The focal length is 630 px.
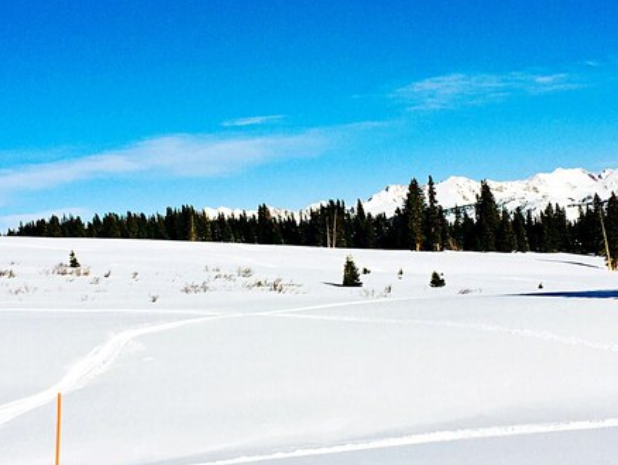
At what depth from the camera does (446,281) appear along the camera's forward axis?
41689 mm

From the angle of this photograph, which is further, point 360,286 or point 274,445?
point 360,286

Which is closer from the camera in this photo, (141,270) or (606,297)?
(606,297)

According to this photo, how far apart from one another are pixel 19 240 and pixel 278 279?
31.1 m

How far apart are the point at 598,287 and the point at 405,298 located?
18220mm

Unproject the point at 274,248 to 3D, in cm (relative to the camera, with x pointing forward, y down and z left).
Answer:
(6541, 164, 358)

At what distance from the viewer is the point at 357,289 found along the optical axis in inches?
1319

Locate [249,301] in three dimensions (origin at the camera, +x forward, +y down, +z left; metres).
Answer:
(25.43, 2.80, 2.42)

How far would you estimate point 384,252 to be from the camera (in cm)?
6793

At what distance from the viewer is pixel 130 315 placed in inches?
829

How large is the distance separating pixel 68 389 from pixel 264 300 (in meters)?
13.1

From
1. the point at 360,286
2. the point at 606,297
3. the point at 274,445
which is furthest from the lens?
the point at 360,286

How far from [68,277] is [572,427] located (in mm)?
25054

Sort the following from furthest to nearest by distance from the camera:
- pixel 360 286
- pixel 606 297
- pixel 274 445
pixel 360 286 → pixel 606 297 → pixel 274 445

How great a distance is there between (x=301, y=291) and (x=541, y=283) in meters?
18.0

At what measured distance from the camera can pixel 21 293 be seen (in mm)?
24999

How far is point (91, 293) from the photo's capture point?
26143 mm

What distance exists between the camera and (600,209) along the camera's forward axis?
224 feet

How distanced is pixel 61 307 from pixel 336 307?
9810 millimetres

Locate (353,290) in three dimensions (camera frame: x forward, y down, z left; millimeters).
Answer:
(32584, 3001, -2294)

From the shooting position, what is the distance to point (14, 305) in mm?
22138

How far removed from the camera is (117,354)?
15.9m
